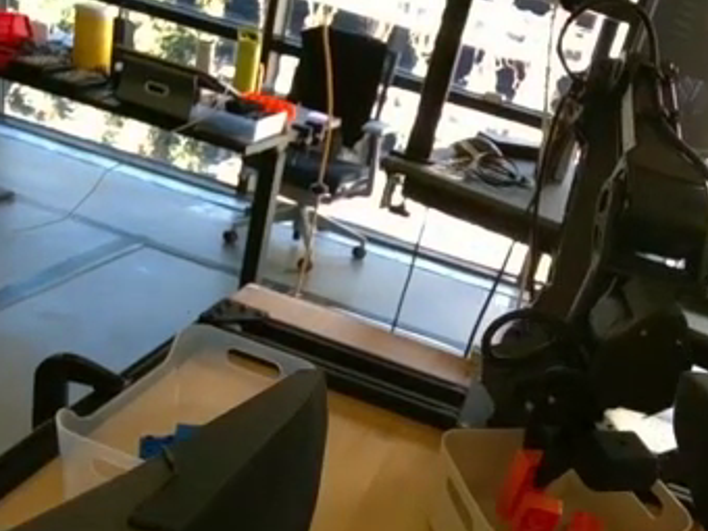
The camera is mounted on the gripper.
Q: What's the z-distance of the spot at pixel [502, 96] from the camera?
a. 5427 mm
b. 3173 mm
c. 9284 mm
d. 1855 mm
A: b
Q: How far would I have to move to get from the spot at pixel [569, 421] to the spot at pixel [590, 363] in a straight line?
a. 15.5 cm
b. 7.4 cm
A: b
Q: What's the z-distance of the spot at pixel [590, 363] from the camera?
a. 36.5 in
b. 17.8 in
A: b
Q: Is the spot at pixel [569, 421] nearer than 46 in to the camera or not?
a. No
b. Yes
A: b
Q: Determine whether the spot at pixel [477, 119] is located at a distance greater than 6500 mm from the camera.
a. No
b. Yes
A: a
